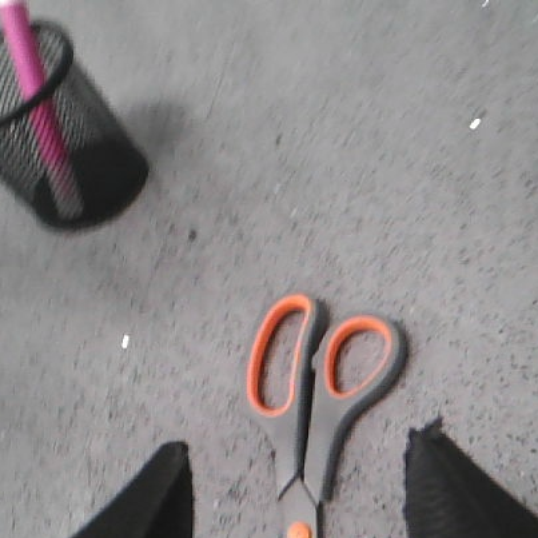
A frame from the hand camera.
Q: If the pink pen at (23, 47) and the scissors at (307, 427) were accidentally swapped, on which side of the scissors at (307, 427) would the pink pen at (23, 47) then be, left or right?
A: right
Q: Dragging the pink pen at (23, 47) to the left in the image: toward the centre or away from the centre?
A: away from the centre
